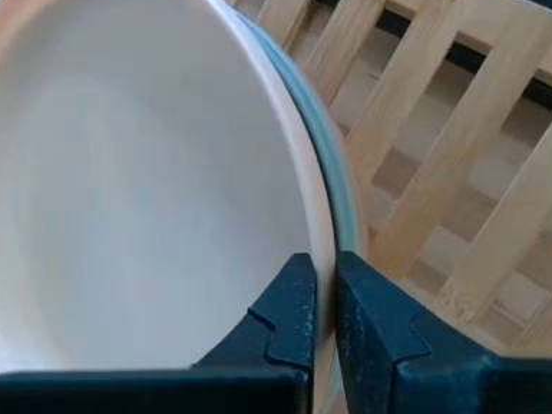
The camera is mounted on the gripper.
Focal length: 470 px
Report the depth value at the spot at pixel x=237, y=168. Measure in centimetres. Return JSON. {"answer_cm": 13.9}
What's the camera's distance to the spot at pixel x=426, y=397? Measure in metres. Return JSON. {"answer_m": 0.053}
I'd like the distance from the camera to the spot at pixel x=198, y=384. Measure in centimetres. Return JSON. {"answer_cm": 3.5}
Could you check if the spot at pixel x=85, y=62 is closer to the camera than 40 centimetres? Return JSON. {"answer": true}
